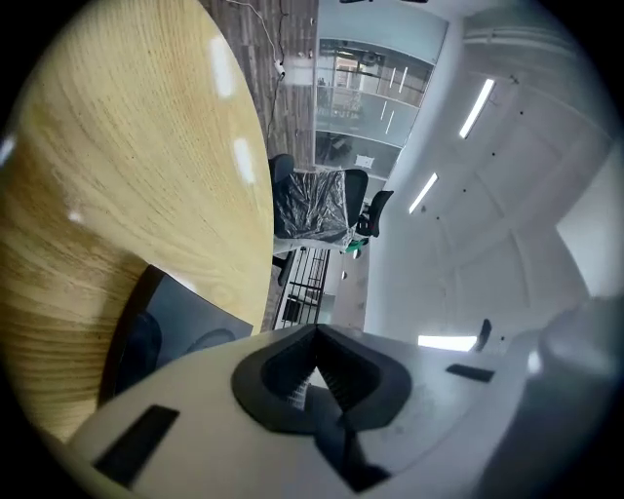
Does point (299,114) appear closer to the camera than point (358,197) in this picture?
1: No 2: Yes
1
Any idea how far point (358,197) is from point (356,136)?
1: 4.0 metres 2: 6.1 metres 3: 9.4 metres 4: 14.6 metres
1
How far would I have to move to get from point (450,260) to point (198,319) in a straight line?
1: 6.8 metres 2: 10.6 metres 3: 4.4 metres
3
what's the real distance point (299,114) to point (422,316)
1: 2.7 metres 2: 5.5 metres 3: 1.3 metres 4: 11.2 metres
2
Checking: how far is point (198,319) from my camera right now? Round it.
0.1 metres
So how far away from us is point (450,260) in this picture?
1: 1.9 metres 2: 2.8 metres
2
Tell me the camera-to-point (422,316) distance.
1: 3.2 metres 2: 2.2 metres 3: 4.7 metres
1
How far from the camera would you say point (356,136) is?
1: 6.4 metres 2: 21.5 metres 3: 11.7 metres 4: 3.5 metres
4
